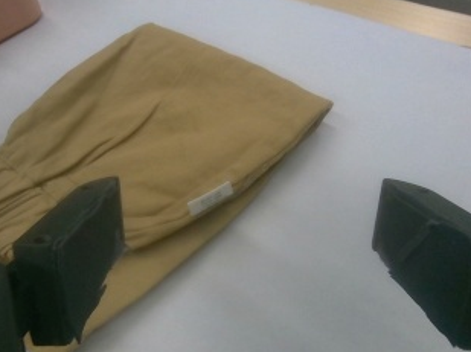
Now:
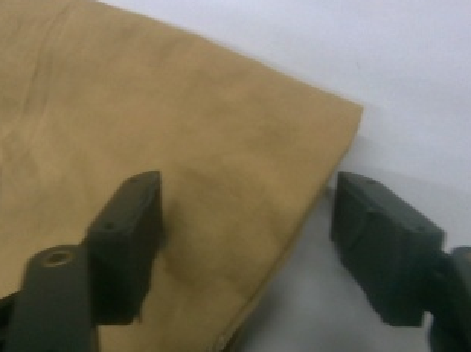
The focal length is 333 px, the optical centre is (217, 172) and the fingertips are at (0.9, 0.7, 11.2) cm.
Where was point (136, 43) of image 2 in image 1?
[233, 66]
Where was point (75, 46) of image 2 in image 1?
[206, 63]
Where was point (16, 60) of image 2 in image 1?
[176, 64]
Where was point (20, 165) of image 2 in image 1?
[167, 105]
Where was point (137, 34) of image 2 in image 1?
[234, 63]
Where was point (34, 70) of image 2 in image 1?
[183, 70]
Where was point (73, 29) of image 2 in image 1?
[206, 57]
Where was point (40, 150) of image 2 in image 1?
[178, 101]
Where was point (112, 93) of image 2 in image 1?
[219, 85]
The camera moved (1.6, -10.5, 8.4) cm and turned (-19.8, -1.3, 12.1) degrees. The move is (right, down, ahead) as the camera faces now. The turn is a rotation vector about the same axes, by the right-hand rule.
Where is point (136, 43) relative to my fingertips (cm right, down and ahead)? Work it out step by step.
Same point in image 1: (233, 66)
Lens distortion: small
With the camera's turn undone = (233, 66) rotated by (19.8, 1.3, -12.1) degrees = (204, -85)
Parallax in y = -85 − 43 = -128 px
Pixels from centre = -85 − 172 = -257 px
Depth = (focal length × move down − pixels from centre × move ahead) ÷ parallax = (333 × (-10.5) − (-257) × 8.4) ÷ (-128) = (-3496.5 − (-2158.8)) ÷ (-128) = -1337.7 ÷ (-128) = 10.5 cm
Right of the camera = (x − centre x) × depth ÷ focal length = (136 − 217) × 10.5 ÷ 333 = -2.6 cm
Down from the camera = (y − centre y) × depth ÷ focal length = (43 − 172) × 10.5 ÷ 333 = -4.1 cm
Offset = (right, down, depth) − fingertips = (-2.6, -4.1, 10.5) − (0.9, 0.7, 11.2) = (-3.5, -4.8, -0.7) cm
Is that point where the fingertips would close? no
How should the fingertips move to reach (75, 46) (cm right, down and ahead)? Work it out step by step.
Same point in image 1: (206, 63)
Lens distortion: small
With the camera's turn undone = (206, 63) rotated by (19.8, 1.3, -12.1) degrees = (171, -81)
Parallax in y = -81 − 46 = -127 px
Pixels from centre = -81 − 172 = -253 px
Depth = (focal length × move down − pixels from centre × move ahead) ÷ parallax = (333 × (-10.5) − (-253) × 8.4) ÷ (-127) = (-3496.5 − (-2125.2)) ÷ (-127) = -1371.3 ÷ (-127) = 10.8 cm
Right of the camera = (x − centre x) × depth ÷ focal length = (75 − 217) × 10.8 ÷ 333 = -4.6 cm
Down from the camera = (y − centre y) × depth ÷ focal length = (46 − 172) × 10.8 ÷ 333 = -4.1 cm
Offset = (right, down, depth) − fingertips = (-4.6, -4.1, 10.8) − (0.9, 0.7, 11.2) = (-5.5, -4.8, -0.4) cm
Is that point where the fingertips would close? no
